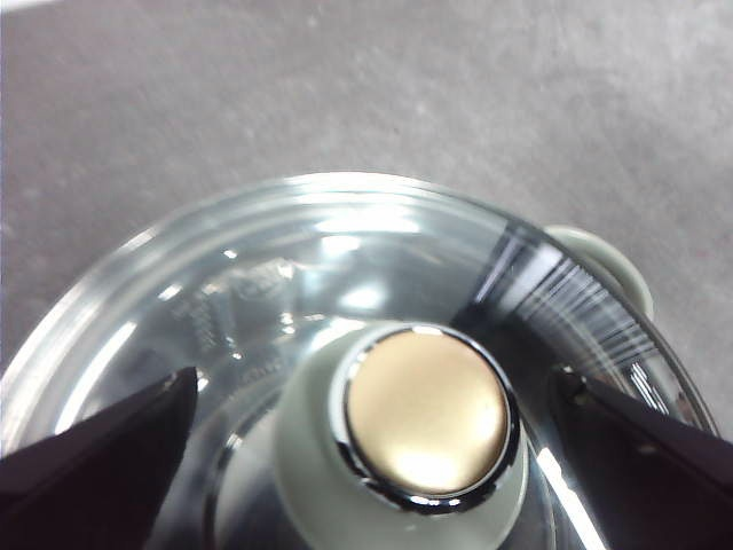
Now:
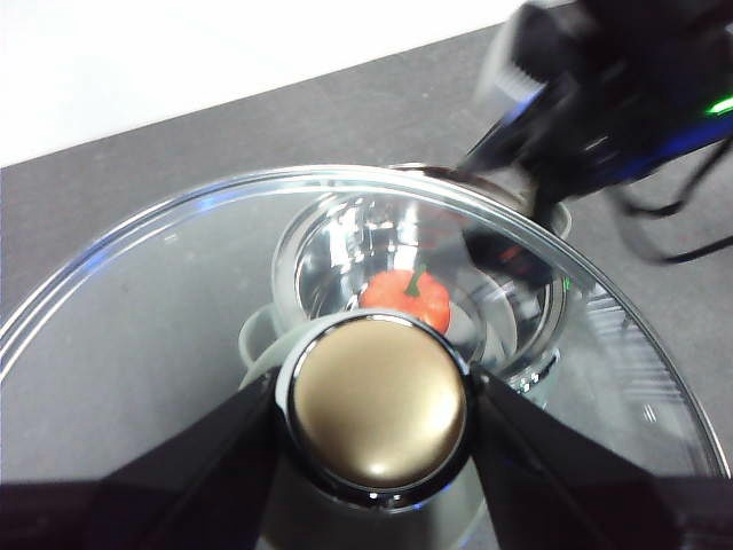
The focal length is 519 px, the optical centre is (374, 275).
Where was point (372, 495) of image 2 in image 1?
moved
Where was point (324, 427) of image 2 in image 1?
moved
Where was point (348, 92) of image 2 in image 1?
[186, 10]
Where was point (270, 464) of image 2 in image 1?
on the gripper
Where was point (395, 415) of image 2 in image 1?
moved
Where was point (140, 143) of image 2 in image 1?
out of view
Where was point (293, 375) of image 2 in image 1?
moved
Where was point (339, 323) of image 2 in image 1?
moved
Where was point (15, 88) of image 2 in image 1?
out of view
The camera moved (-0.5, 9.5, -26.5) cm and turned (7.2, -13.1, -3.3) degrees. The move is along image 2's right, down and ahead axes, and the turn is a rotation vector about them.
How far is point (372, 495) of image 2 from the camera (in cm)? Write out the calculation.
Match in image 1: it moved, so can't triangulate
Depth ≈ 10.0 cm
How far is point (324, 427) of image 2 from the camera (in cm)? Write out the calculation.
Match in image 1: it moved, so can't triangulate
Depth ≈ 10.5 cm
